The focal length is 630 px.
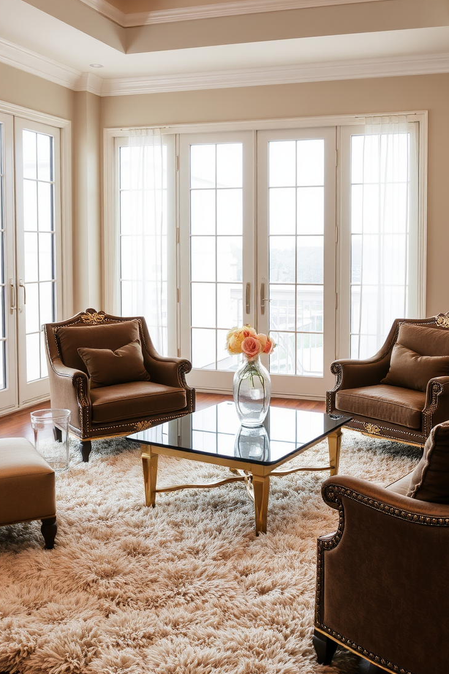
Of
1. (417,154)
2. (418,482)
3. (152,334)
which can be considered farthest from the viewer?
(152,334)

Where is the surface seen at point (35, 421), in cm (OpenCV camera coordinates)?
(-98, 44, 335)

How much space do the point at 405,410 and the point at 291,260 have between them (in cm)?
226

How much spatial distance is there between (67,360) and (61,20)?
240cm

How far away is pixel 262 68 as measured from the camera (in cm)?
546

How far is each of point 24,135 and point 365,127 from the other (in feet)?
9.61

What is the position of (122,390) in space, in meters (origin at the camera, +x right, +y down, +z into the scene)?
(-0.67, 0.34, 4.19)

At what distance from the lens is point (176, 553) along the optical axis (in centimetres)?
279

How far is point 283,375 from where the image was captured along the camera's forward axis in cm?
583

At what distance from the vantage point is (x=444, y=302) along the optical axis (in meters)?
5.29

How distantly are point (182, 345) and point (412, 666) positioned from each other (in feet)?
15.0

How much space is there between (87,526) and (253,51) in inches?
151

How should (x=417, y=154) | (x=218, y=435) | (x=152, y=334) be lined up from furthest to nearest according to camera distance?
(x=152, y=334), (x=417, y=154), (x=218, y=435)

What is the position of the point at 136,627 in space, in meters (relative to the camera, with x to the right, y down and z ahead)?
(-0.30, 0.99, 2.23)

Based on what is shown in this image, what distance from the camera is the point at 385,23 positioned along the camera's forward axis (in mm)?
4464

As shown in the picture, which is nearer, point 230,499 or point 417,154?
point 230,499

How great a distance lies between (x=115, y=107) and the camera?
6077 millimetres

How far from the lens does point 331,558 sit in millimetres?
1956

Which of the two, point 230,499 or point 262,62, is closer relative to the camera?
point 230,499

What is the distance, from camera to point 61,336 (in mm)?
4444

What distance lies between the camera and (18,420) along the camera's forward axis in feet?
16.9

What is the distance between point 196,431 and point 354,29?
3211 millimetres

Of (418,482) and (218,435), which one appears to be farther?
(218,435)
